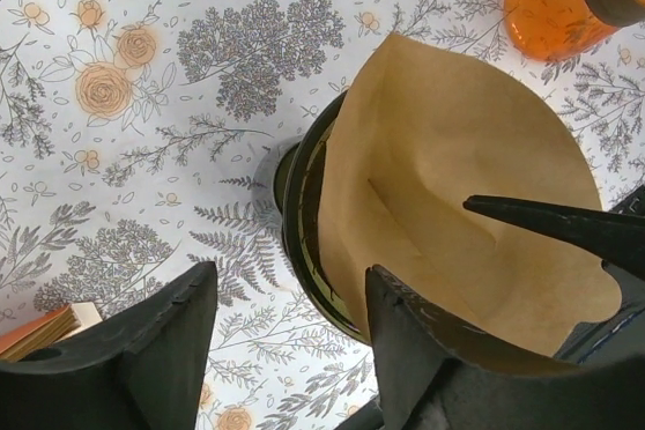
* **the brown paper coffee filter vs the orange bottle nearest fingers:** The brown paper coffee filter.
